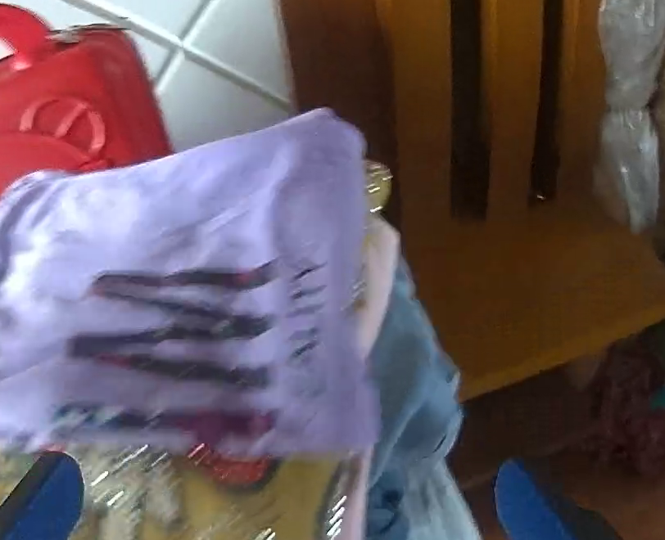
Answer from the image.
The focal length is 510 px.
distance from the surface at (x=135, y=105) to the lilac shirt at (x=155, y=307) (meters):
0.276
the lilac shirt at (x=155, y=307) camera range (meters):
0.168
the surface at (x=68, y=92) to the surface at (x=382, y=147) straight line (meters):
0.380
